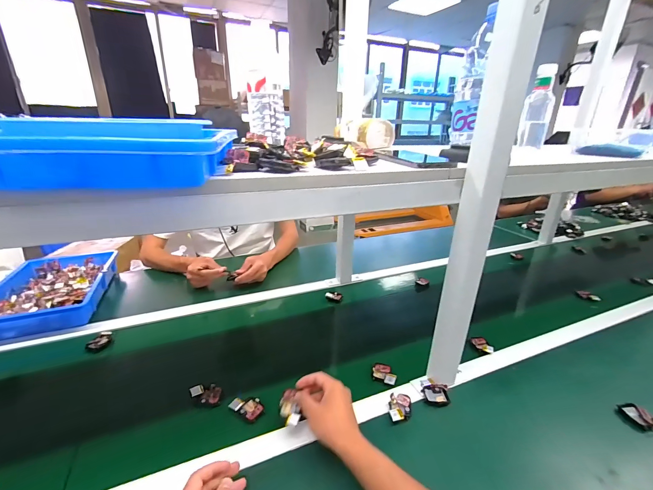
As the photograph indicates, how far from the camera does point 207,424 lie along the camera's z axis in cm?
51.2

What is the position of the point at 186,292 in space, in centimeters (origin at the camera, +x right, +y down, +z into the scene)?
(-42.3, 14.4, 92.0)

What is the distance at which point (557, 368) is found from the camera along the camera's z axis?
63.1 centimetres

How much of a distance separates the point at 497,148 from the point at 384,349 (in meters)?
0.781

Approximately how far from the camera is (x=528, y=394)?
55.7cm

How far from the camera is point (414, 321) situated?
949 millimetres

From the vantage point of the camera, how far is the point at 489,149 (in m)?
0.422

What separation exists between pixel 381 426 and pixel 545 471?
0.236 metres

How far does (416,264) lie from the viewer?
2.727ft

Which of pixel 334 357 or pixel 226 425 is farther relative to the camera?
pixel 334 357

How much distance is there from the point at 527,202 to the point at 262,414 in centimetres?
157.2

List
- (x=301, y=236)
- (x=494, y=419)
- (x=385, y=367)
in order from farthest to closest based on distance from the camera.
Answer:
(x=301, y=236), (x=385, y=367), (x=494, y=419)

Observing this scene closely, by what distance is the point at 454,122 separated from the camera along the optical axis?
56.4 cm

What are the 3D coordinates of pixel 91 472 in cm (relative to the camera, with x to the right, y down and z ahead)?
(-33.9, 32.7, 43.8)

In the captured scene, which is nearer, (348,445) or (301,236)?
(348,445)

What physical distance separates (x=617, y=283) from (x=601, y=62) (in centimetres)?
71.0

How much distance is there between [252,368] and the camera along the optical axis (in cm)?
124.4

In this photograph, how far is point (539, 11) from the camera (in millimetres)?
363

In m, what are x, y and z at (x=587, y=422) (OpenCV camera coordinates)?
(0.447, 0.303, 0.520)

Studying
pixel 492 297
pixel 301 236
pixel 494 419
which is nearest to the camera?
pixel 494 419

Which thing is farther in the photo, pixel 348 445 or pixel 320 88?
pixel 320 88

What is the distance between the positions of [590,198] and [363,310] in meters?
1.623

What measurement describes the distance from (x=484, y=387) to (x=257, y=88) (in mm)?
706
